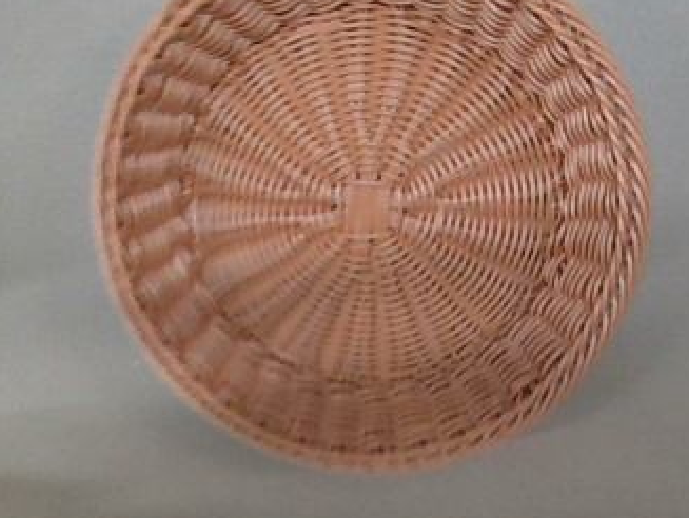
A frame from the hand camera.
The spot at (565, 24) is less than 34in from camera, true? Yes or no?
Yes
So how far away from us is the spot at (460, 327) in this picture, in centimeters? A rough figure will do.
49
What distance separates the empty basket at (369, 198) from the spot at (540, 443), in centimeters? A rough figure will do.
19
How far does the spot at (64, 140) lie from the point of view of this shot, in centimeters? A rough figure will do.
50
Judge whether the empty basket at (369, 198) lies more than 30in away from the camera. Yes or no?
No
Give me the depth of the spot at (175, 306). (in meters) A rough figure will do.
0.48
